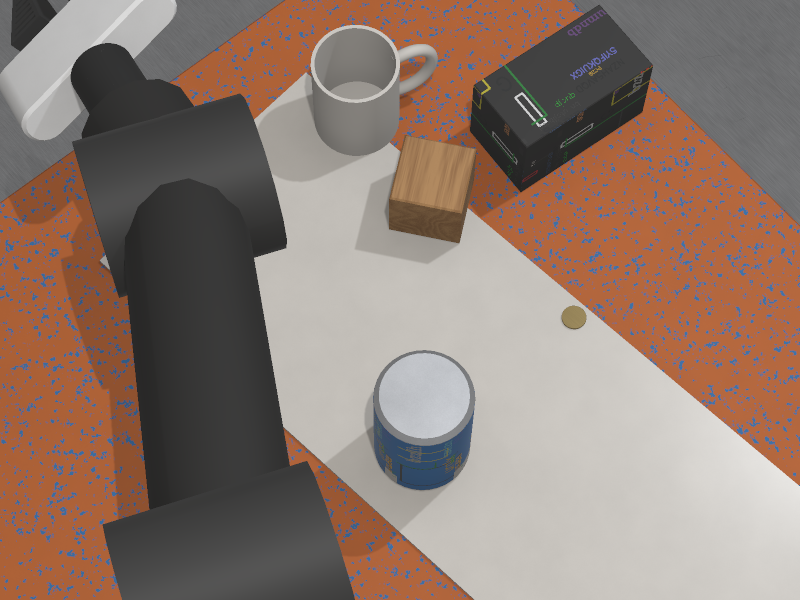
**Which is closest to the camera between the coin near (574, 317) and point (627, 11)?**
the coin near (574, 317)

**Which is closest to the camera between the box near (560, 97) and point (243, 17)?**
the box near (560, 97)

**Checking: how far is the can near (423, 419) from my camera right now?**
about 1.5 meters

